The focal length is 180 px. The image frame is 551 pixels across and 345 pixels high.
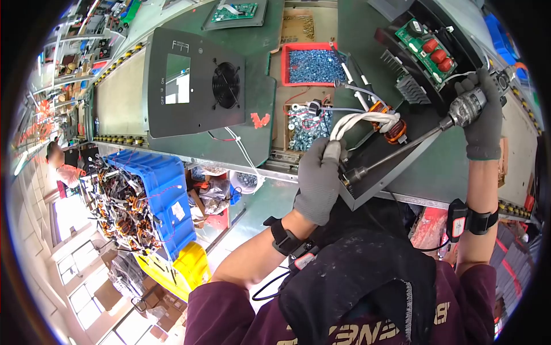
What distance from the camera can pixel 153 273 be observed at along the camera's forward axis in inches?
34.81

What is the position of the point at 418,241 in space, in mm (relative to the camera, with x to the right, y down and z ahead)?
(495, 235, 457)

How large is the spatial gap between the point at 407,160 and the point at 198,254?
895 mm

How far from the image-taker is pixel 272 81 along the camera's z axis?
414 mm

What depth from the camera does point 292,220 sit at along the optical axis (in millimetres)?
249

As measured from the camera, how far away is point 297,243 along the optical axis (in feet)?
0.81

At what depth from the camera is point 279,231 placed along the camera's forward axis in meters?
0.25

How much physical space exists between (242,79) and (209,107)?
0.525ft

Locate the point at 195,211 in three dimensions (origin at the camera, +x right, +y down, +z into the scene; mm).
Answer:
(-592, 244, 1120)

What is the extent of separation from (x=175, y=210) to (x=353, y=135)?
67.3 centimetres

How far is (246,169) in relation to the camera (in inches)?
20.55

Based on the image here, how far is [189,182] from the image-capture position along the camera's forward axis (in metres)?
1.08

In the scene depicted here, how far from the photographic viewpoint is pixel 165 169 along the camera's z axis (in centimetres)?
54.1

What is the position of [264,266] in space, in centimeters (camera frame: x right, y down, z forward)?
(-2.6, 14.6, 26.0)

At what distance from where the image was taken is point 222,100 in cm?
35.2

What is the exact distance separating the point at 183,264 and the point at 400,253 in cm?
79.9
